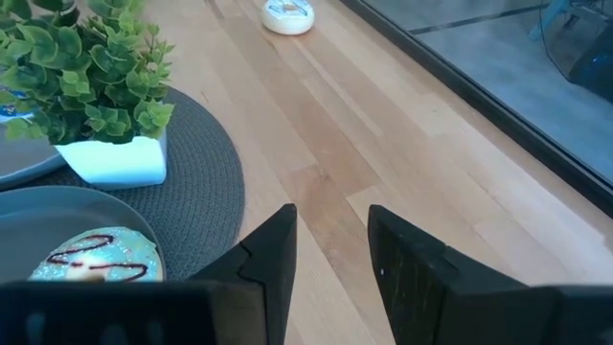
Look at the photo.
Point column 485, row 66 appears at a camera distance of 2296 mm.
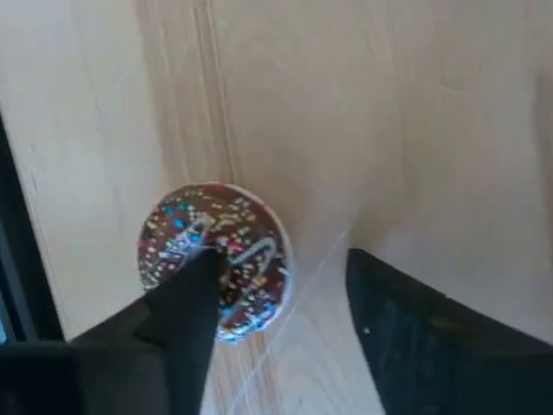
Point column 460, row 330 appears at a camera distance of 63 mm.
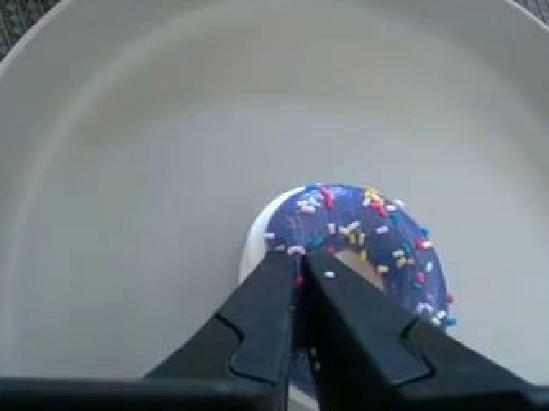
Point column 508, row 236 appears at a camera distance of 158 mm.
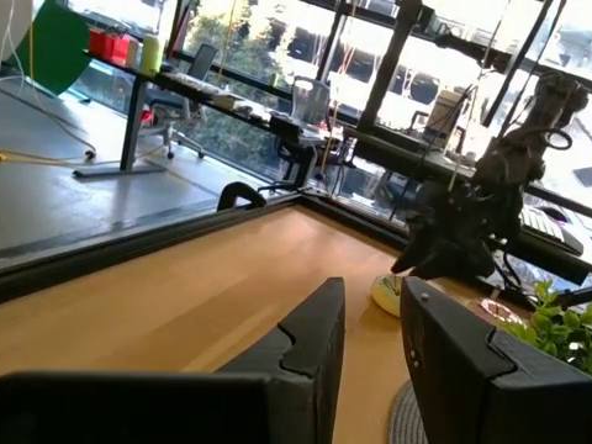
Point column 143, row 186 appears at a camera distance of 2759 mm.
